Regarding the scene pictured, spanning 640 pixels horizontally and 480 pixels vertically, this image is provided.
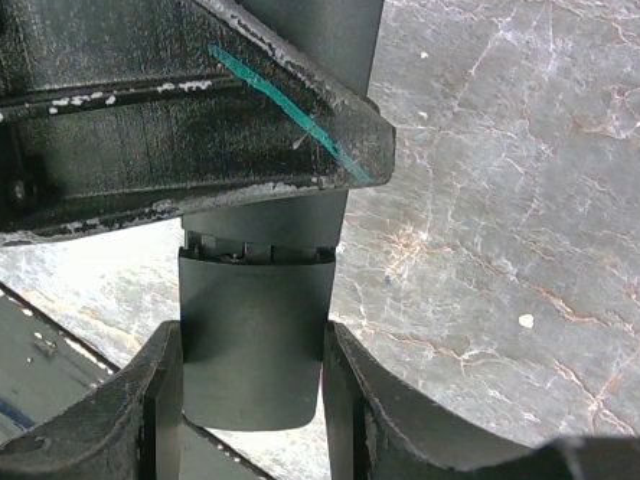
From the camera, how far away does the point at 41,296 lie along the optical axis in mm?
288

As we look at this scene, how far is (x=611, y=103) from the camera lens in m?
0.267

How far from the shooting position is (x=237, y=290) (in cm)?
13.8

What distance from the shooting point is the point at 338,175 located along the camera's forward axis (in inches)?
4.57

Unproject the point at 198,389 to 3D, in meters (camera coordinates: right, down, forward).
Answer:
(-0.033, 0.041, 0.150)

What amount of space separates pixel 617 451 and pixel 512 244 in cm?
25.3

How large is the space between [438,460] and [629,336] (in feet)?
0.852

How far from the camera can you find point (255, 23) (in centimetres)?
10.2

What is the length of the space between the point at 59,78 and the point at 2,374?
255 mm

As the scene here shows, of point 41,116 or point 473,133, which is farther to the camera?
point 473,133

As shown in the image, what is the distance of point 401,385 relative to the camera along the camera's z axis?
0.101 meters

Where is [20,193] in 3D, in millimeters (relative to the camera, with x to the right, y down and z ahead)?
(-57, -9, 103)

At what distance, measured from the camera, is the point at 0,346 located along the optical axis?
0.292 metres

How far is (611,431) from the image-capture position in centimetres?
29.4

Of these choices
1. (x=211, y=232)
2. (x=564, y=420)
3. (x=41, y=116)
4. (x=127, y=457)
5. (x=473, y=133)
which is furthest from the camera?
(x=564, y=420)

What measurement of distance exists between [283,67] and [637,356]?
25.8cm

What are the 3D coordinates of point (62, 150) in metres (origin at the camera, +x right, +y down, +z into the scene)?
(-0.050, -0.018, 0.107)

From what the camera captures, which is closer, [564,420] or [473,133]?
[473,133]

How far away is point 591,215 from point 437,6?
119mm

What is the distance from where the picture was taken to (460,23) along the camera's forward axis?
10.31 inches

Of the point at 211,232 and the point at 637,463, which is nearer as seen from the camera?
the point at 637,463

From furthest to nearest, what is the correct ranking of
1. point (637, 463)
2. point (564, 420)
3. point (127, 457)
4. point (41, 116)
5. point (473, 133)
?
1. point (564, 420)
2. point (473, 133)
3. point (41, 116)
4. point (127, 457)
5. point (637, 463)

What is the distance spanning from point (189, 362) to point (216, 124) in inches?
2.70
